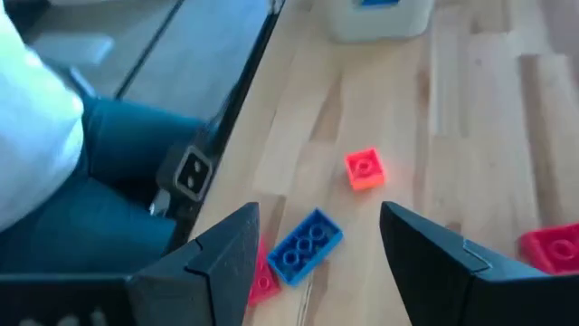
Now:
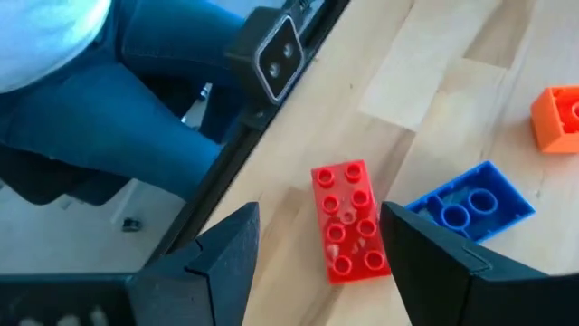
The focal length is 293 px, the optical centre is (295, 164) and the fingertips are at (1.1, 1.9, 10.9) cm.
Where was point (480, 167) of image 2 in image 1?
[314, 211]
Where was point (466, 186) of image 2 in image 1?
[309, 225]
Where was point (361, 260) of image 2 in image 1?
[257, 283]
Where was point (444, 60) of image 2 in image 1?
[299, 143]
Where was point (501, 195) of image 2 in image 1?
[326, 225]
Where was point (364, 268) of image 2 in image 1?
[258, 289]
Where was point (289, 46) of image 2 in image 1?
[197, 164]
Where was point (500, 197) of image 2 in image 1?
[326, 227]
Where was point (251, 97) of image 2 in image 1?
[182, 199]
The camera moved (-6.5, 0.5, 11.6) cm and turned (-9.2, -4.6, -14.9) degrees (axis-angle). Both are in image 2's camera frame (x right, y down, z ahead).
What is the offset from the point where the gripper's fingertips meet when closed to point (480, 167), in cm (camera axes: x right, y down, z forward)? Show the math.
Same point in image 1: (314, 211)
Lens distortion: small
Without the rotation = (314, 211) rotated by (9.2, 4.6, 14.9) degrees = (331, 171)
Disparity in x = 331 − 480 = -149 px
Pixels from centre = 331 − 295 = 36 px
Depth = (focal length × move right − pixels from centre × move ahead) ÷ disparity = (293 × (-6.5) − 36 × 11.6) ÷ (-149) = (-1904.5 − 417.6) ÷ (-149) = -2322.1 ÷ (-149) = 15.6 cm
Right of the camera = (x − centre x) × depth ÷ focal length = (480 − 295) × 15.6 ÷ 293 = 9.8 cm
Down from the camera = (y − centre y) × depth ÷ focal length = (167 − 164) × 15.6 ÷ 293 = 0.2 cm
Offset = (right, down, depth) − fingertips = (9.8, 0.2, 15.6) − (1.1, 1.9, 10.9) = (8.7, -1.7, 4.7) cm
Would closing now pinch that exact spot? no
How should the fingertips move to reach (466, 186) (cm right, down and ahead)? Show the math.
Same point in image 1: (309, 225)
Lens distortion: small
Without the rotation = (309, 225) rotated by (9.2, 4.6, 14.9) degrees = (322, 182)
Disparity in x = 322 − 466 = -144 px
Pixels from centre = 322 − 295 = 27 px
Depth = (focal length × move right − pixels from centre × move ahead) ÷ disparity = (293 × (-6.5) − 27 × 11.6) ÷ (-144) = (-1904.5 − 313.2) ÷ (-144) = -2217.7 ÷ (-144) = 15.4 cm
Right of the camera = (x − centre x) × depth ÷ focal length = (466 − 295) × 15.4 ÷ 293 = 9.0 cm
Down from the camera = (y − centre y) × depth ÷ focal length = (186 − 164) × 15.4 ÷ 293 = 1.2 cm
Offset = (right, down, depth) − fingertips = (9.0, 1.2, 15.4) − (1.1, 1.9, 10.9) = (7.9, -0.7, 4.5) cm
Would closing now pinch that exact spot? no
